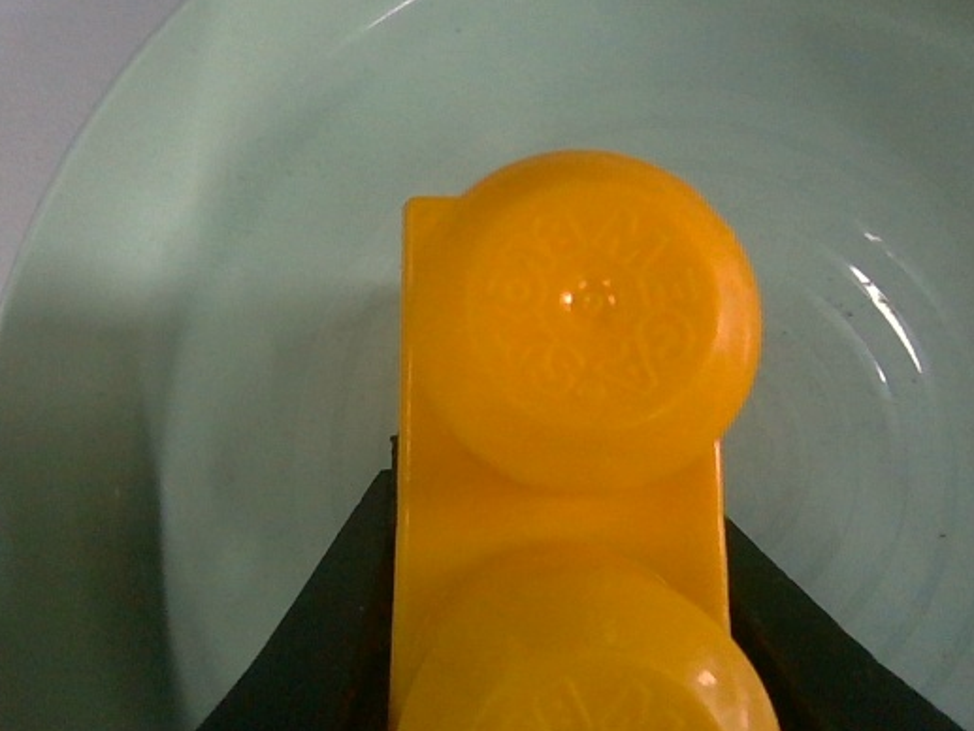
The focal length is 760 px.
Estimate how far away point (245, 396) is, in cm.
11.0
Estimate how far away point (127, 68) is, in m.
0.099
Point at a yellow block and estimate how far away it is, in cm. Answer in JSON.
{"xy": [581, 488], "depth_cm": 6.6}
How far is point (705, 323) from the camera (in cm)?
6.1
